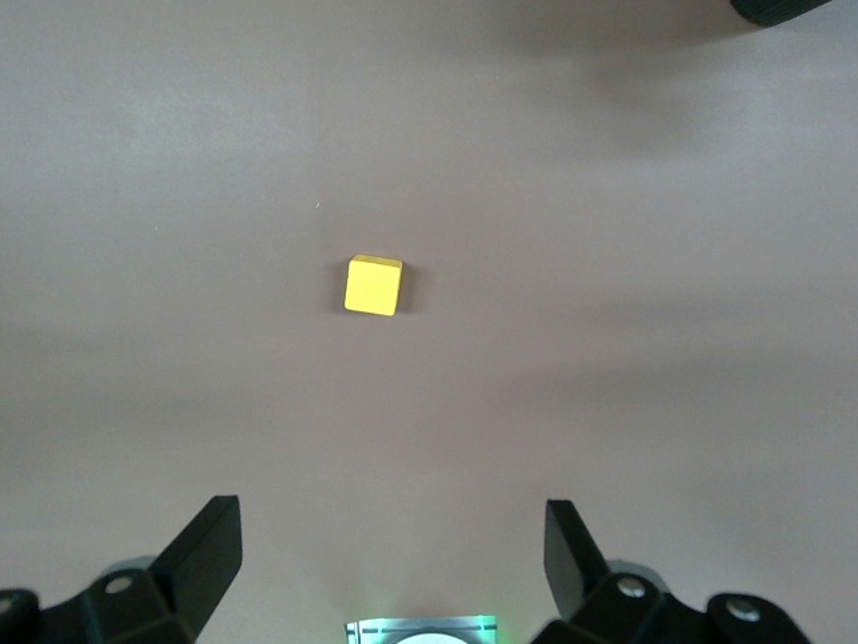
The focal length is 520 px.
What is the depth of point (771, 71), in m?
0.506
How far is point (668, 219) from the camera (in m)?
0.541
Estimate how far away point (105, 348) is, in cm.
57.5
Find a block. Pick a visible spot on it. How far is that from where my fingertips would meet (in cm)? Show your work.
Where the fingertips would meet: pixel (398, 513), depth ≈ 16.4 cm
Block: pixel (373, 275), depth ≈ 50.4 cm
Ahead = object depth - fingertip depth = 50.4 - 16.4 = 34.0 cm
Right of the fingertips ≈ -4.6 cm
Down from the fingertips ≈ -10.7 cm
Total distance = √(ahead² + right² + down²) = √(34.0² + (-4.6)² + (-10.7)²) = 35.9 cm
